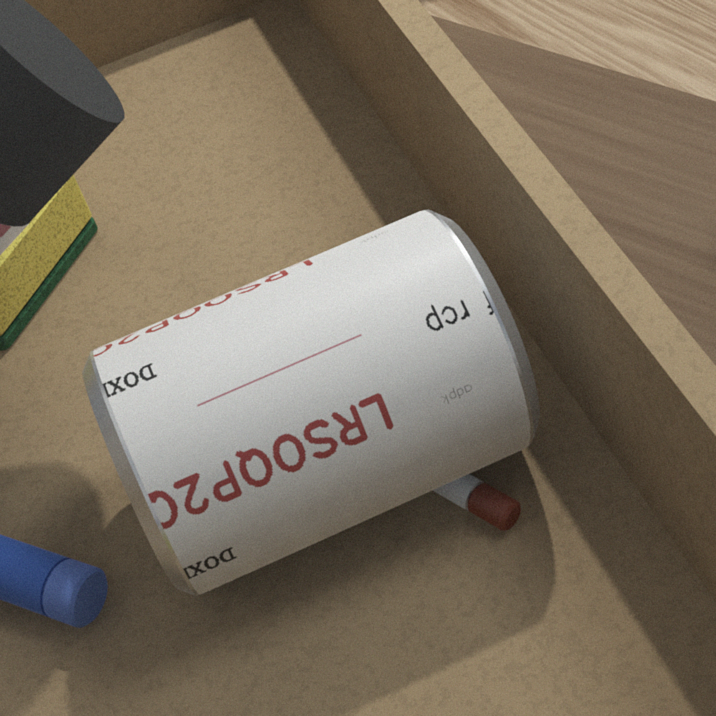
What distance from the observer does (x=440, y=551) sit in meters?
0.38

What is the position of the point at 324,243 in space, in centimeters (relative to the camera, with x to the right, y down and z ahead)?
(-1.2, -4.0, 47.1)

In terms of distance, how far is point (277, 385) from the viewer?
34.1cm

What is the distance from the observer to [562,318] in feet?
1.26

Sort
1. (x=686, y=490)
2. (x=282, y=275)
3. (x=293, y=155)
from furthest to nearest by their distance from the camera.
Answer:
(x=293, y=155)
(x=282, y=275)
(x=686, y=490)

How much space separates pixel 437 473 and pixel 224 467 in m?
0.06

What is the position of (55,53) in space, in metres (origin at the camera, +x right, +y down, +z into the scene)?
(-0.083, -0.084, 0.367)

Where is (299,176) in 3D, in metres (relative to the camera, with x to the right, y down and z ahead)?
(-0.022, -0.067, 0.496)

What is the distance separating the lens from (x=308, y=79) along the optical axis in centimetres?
53.2

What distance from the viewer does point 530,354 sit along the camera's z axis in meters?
0.42

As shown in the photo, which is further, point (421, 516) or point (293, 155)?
point (293, 155)

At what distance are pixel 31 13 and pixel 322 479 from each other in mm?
157

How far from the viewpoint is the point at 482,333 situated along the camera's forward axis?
34.7 centimetres

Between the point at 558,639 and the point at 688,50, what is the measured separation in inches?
9.94

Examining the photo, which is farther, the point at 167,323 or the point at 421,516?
the point at 421,516

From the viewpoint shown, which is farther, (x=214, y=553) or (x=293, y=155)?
(x=293, y=155)

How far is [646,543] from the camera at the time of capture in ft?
1.22

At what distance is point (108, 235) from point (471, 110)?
164 mm

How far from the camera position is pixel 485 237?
430mm

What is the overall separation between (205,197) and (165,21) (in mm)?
105

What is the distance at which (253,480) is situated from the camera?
341 millimetres

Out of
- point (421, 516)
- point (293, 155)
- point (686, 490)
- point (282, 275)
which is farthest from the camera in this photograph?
point (293, 155)

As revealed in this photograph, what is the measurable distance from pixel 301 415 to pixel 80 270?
174mm
